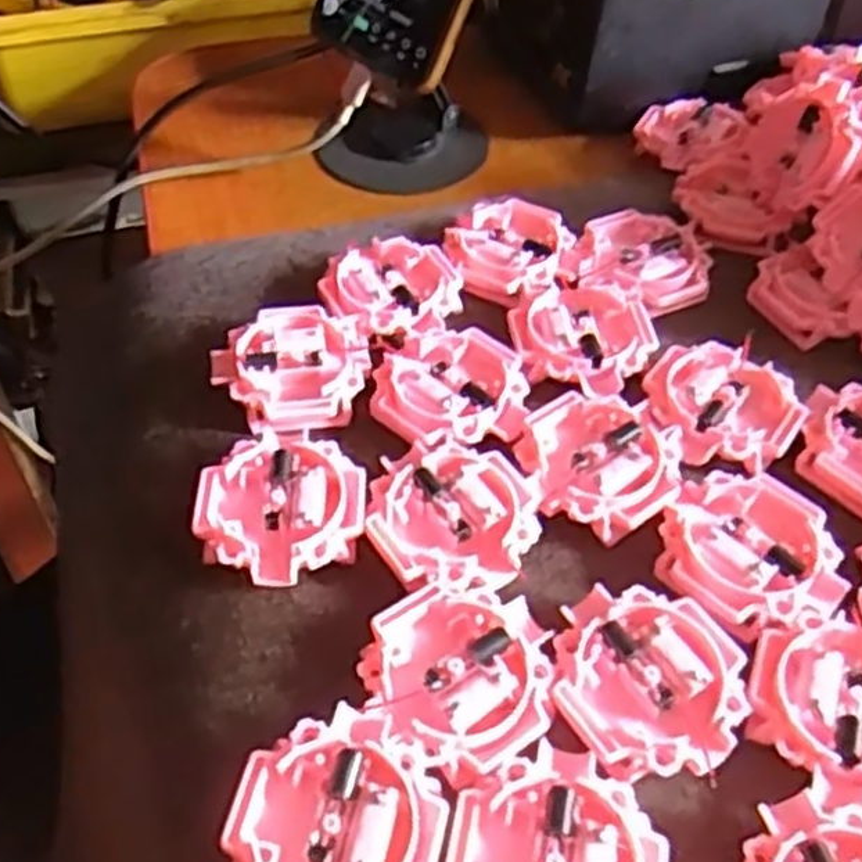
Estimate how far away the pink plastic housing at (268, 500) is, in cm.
31.4
